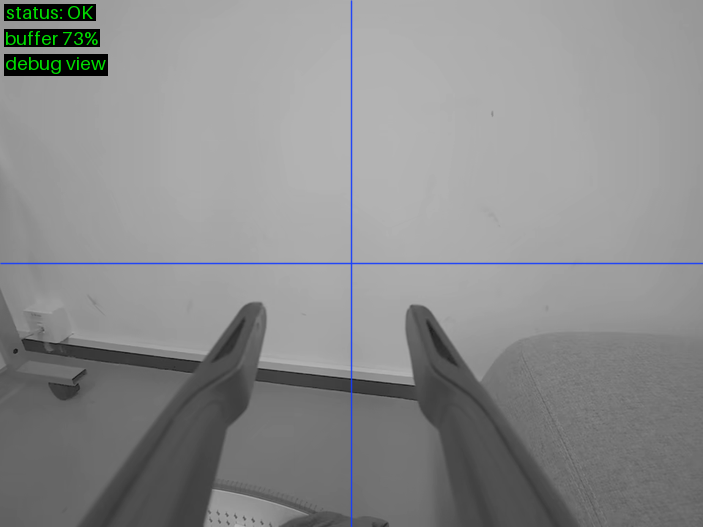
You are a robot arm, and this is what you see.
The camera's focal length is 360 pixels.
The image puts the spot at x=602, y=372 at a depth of 360 mm.
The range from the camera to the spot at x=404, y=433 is 713 mm.
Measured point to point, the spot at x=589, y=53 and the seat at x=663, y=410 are 503 mm apart.
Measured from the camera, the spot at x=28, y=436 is 675 mm away.
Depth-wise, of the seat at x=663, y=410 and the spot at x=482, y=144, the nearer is the seat at x=663, y=410.
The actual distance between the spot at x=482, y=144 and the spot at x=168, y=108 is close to 565 mm.
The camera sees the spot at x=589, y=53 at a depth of 539 mm.
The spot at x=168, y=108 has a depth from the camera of 669 mm.
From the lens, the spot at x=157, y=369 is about 891 mm away.
